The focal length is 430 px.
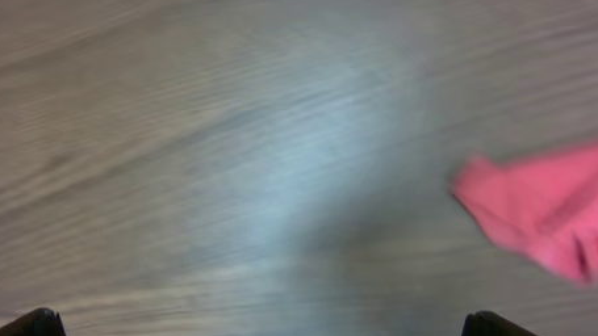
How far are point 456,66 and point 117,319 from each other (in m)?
0.33

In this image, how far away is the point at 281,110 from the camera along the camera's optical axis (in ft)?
1.08

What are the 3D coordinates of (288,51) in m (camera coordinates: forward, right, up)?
(0.331, -0.009, 0.089)

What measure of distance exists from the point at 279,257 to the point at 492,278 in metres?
0.15

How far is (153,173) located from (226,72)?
100 millimetres

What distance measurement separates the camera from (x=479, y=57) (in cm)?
31.9

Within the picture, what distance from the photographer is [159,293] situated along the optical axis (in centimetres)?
33.2

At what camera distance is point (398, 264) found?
12.52 inches

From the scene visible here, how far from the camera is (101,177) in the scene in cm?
34.0

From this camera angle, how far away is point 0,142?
0.35 m

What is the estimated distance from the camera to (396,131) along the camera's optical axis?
0.32 m

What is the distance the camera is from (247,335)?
0.33m

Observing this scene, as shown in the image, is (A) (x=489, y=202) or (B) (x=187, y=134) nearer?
(A) (x=489, y=202)

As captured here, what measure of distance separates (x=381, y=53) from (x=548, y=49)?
114 millimetres

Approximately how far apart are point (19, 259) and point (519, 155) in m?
0.41

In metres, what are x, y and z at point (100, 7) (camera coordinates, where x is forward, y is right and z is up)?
(0.346, -0.167, 0.135)

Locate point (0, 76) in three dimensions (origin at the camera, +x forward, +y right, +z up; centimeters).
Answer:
(35.1, -26.1, 8.0)

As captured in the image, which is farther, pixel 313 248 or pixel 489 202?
pixel 313 248

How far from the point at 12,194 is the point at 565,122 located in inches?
17.22

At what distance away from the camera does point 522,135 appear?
1.032 feet
